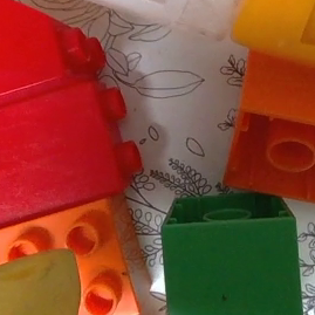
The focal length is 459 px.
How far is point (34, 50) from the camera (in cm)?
10.9
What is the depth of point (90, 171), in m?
0.123
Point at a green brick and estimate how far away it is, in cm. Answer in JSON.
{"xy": [233, 282], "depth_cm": 10.5}
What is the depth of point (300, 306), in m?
0.104
